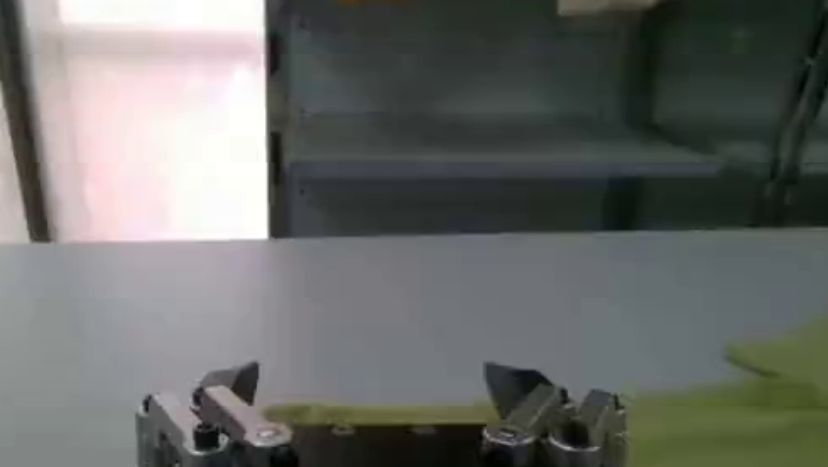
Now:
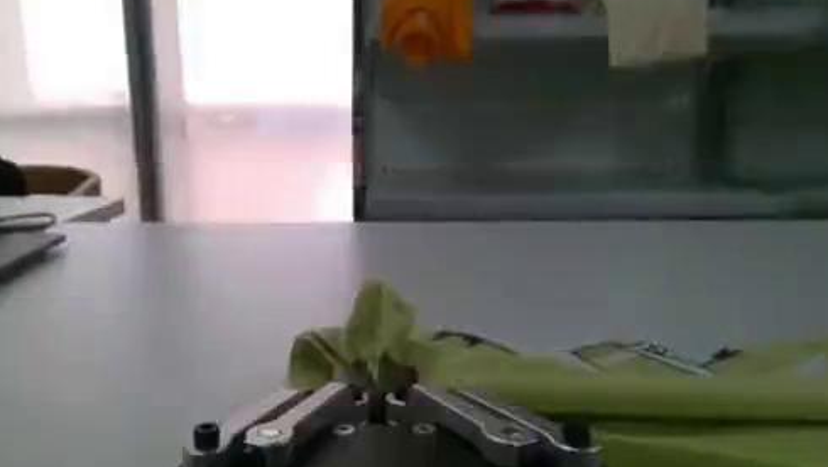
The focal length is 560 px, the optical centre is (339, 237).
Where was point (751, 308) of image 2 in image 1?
[821, 445]
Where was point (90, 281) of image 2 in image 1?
out of view
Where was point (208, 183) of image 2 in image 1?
[96, 120]
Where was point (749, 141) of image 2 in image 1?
[675, 91]
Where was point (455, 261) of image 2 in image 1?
[426, 334]
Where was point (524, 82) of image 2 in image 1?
[457, 17]
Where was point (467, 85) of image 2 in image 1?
[395, 18]
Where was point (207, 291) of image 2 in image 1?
[80, 441]
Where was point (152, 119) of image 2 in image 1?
[19, 41]
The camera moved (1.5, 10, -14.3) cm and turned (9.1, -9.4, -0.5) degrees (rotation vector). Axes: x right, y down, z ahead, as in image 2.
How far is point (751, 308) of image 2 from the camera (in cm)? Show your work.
Match in image 1: (821, 445)
Lens distortion: small
Without the rotation = (821, 445) rotated by (-9.1, 9.4, 0.5) degrees = (1064, 613)
Shift in x = 1064 - 751 = 313 px
Pixels from centre = 1064 - 339 = 725 px
Depth = (focal length * move right - pixels from centre * move ahead) / shift = (560 * 1.5 - 725 * (-14.3)) / 313 = (840 - (-10367.5)) / 313 = 11207.5 / 313 = 35.8 cm
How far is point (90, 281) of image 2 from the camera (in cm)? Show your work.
Match in image 1: out of view, so can't triangulate
Depth ≈ 44.1 cm
